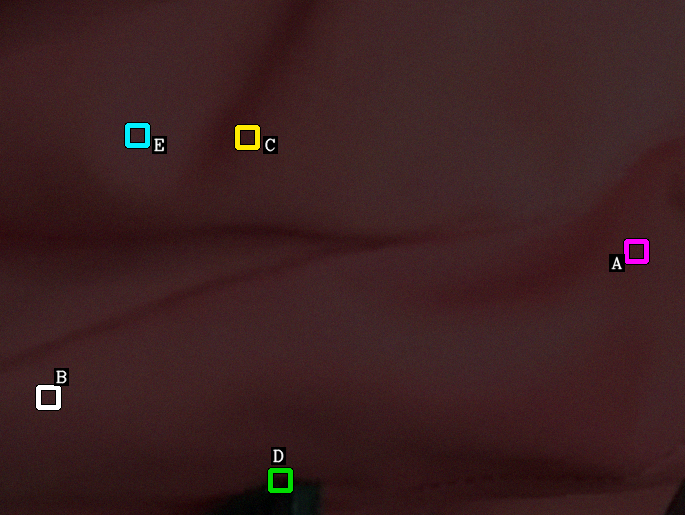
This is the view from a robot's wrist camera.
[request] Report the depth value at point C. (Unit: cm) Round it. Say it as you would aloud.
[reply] eleven centimetres
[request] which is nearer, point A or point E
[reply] point E
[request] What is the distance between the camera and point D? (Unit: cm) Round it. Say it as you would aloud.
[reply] thirteen centimetres
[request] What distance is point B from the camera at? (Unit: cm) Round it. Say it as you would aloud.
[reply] twelve centimetres
